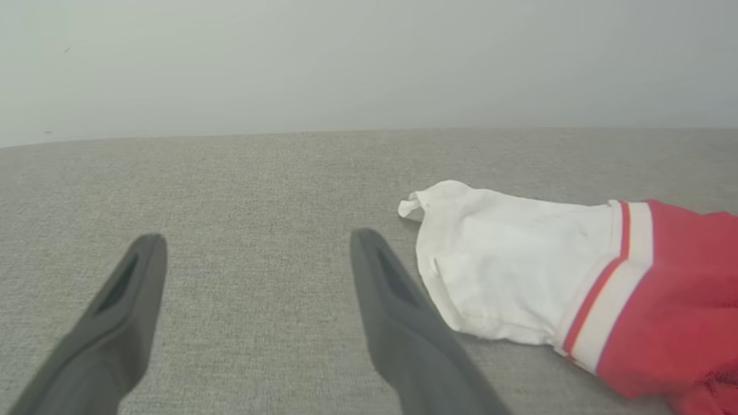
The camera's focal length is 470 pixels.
Compute the depth of the surface at 12,195 in camera coordinates.
a: 25 in b: 12 in
b
Compute the depth of the surface at 669,370 in camera coordinates.
a: 7 in b: 12 in c: 5 in
a
Compute the depth of the surface at 311,308 in camera coordinates.
a: 9 in b: 1 in c: 2 in d: 4 in
a
Compute the depth of the surface at 353,125 in camera coordinates.
a: 3 in b: 5 in c: 12 in d: 25 in
d
